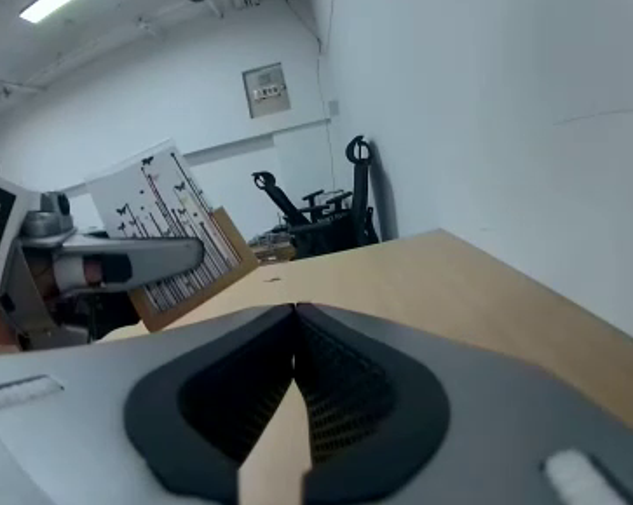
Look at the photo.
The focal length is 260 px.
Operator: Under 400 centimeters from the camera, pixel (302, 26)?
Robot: yes
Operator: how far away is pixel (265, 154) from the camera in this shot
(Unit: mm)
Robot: It's roughly 2642 millimeters from the lens.
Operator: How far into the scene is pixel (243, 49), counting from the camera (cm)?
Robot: Estimated at 215.3 centimeters.
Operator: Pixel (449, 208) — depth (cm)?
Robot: Pixel (449, 208) sits about 76.7 centimeters away.
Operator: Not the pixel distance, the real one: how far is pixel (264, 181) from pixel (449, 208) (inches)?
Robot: They're about 61.0 inches apart.
